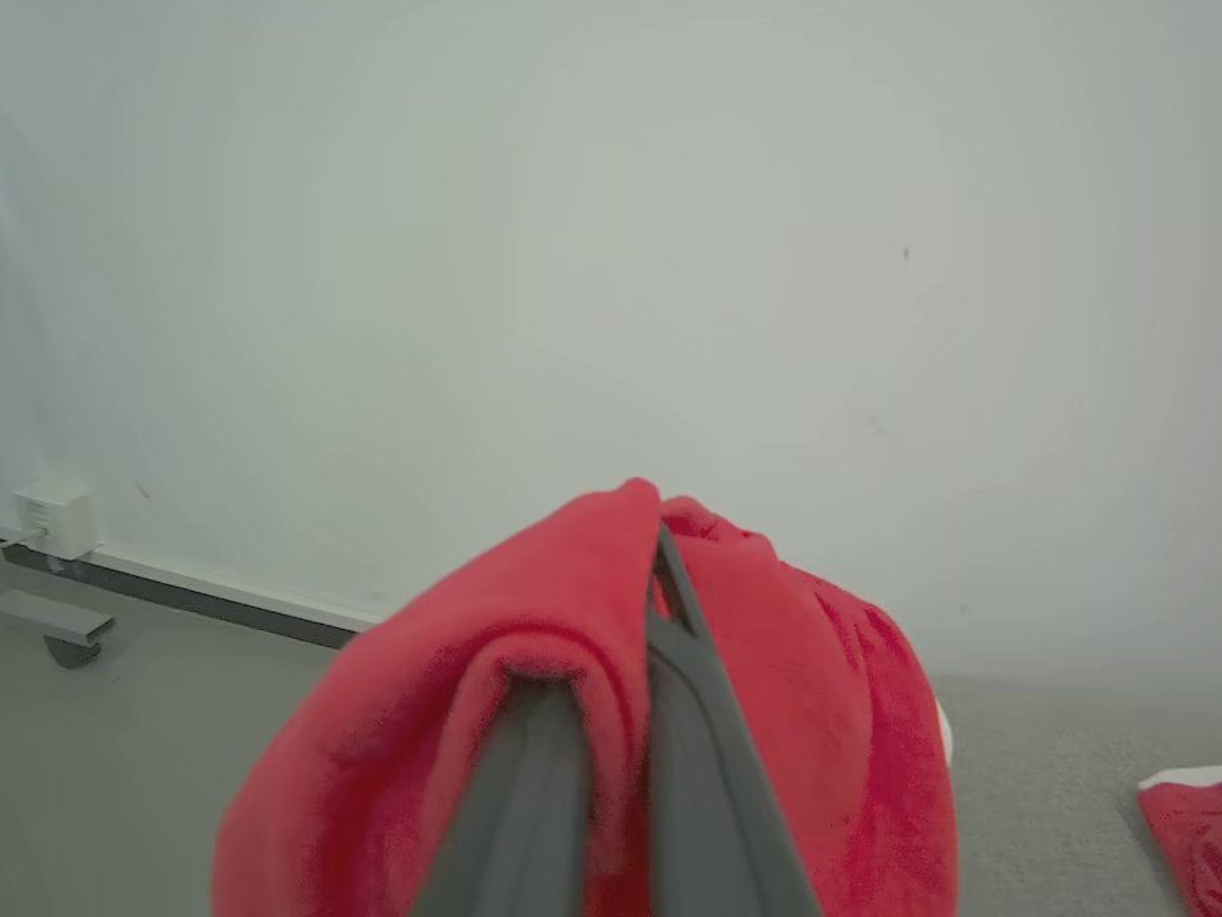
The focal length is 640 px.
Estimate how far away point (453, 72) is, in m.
0.581
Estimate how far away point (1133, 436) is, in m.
0.574
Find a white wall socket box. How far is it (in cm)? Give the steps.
Position in the image: (55, 514)
Edge pixels: (50, 480), (64, 560)
Apparent size = √((64 − 50)² + (560 − 480)²) = 81 px
Real size ≈ 11.4 cm
Depth = focal length × real size / apparent size = 640 × 11.4 / 81 = 90.1 cm
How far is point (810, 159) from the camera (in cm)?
54.8
